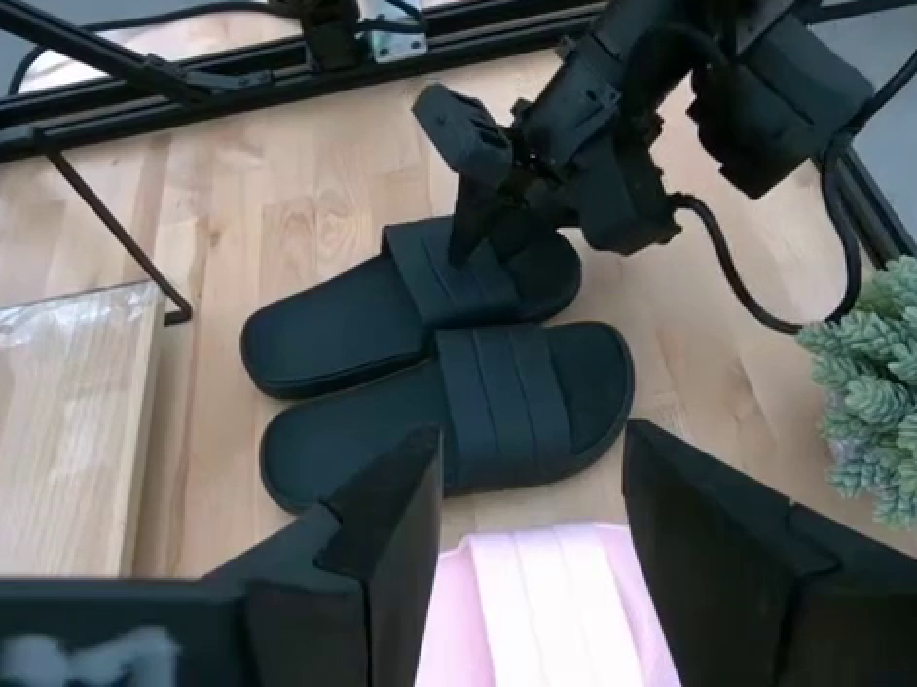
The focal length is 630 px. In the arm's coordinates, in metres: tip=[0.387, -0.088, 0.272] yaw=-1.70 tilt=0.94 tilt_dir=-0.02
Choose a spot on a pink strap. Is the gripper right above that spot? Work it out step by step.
Pink strap: at (530, 582)
Where the gripper would land: (559, 633)
Offset right in the image ≈ -0.012 m
Offset up in the image ≈ 0.024 m
Image right, in the arm's axes = (cos(yaw), sin(yaw)) = (cos(-1.70), sin(-1.70)) = (-0.129, -0.992)
Image up, in the arm's axes = (-sin(yaw), cos(yaw)) = (0.992, -0.129)
Move = offset right × image right + offset up × image up = -0.012 × (-0.129, -0.992) + 0.024 × (0.992, -0.129) = (0.025, 0.009) m
Target = tip + move = (0.387, -0.088) + (0.025, 0.009) = (0.412, -0.079) m
Length of the move = √(0.025² + 0.009²) = 0.027 m
Lined up (within 0.02 m)? 0.027 ≥ 0.02, so no
